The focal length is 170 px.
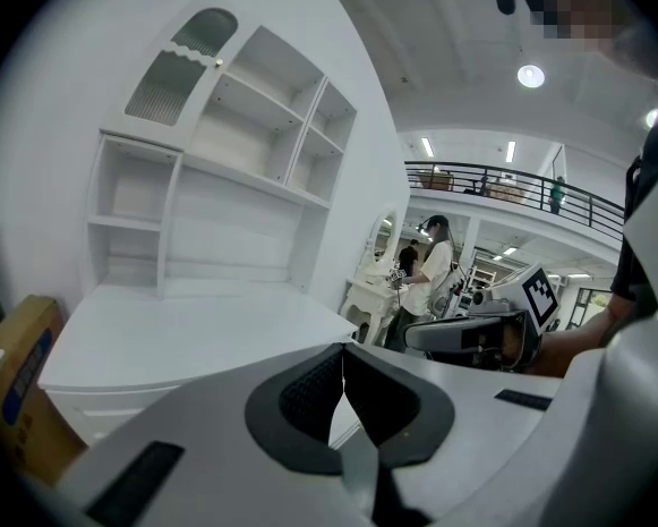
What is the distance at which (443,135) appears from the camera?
2.400 metres

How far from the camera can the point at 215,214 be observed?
0.686 meters

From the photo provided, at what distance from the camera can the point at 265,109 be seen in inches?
20.88

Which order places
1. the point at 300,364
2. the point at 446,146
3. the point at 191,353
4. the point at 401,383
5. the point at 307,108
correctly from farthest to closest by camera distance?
the point at 446,146
the point at 307,108
the point at 191,353
the point at 300,364
the point at 401,383

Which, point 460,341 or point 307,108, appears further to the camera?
point 307,108

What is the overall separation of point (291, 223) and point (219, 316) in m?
0.637

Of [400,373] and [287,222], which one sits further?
[287,222]

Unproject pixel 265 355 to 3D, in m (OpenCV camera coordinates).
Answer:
(-0.175, 0.251, 0.428)

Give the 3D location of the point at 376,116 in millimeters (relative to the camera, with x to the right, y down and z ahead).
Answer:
(335, -1080, 986)

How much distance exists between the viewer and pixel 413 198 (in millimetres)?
2939

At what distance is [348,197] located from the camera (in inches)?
42.85

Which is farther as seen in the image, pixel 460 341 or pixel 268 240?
pixel 268 240

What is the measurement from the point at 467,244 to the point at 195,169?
3558 mm

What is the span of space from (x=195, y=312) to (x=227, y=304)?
0.428 feet

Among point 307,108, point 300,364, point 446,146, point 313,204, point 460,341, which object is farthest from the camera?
point 446,146

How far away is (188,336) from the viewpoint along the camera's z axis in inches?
14.88

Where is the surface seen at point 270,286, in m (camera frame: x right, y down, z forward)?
(-0.323, 0.125, 0.919)

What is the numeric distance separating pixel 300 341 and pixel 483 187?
11.482 ft

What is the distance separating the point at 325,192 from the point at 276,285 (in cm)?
58.1

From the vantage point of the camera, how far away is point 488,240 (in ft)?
8.853

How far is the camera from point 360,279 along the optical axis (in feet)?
4.997

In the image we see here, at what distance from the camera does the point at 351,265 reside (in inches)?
56.61

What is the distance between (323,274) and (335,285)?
21.2cm
